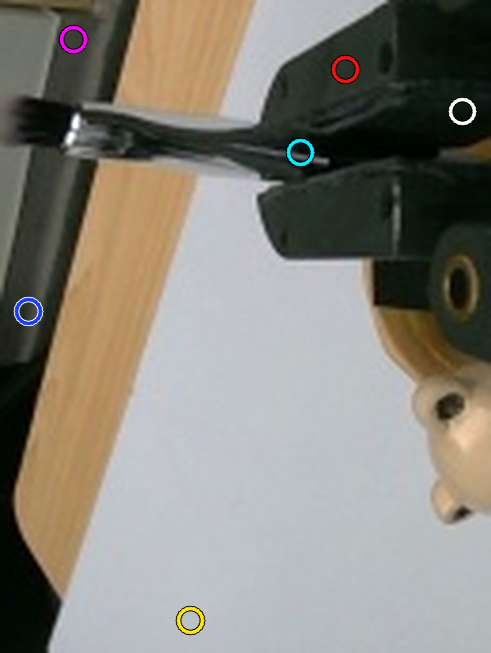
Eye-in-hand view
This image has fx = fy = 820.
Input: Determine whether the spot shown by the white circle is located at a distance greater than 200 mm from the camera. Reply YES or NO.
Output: NO
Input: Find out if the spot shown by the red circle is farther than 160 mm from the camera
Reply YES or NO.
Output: NO
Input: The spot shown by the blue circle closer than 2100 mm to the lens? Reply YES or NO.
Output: YES
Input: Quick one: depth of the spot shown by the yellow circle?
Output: The spot shown by the yellow circle sits about 391 mm away.
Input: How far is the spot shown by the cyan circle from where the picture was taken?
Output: 98 mm.
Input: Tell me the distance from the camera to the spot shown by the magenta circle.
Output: Its depth is about 1411 mm.
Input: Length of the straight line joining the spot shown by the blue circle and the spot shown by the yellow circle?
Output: My estimate is 1361 mm.
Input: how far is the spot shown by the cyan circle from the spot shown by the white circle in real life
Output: 22 mm or so.
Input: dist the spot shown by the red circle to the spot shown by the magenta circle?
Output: Somewhere around 1446 mm.
